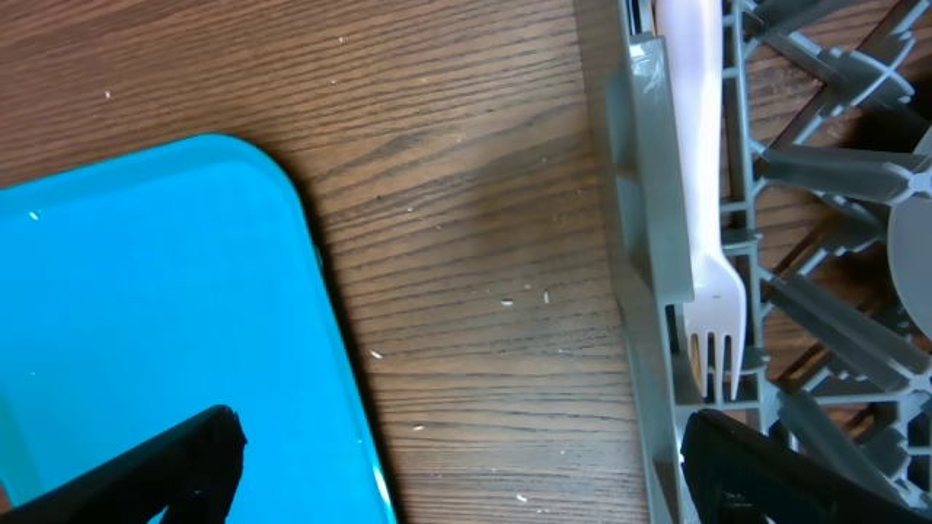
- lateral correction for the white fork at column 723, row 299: right by 99 mm
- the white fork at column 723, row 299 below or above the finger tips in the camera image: above
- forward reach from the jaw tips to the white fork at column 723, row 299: 86 mm
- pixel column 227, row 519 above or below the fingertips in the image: below
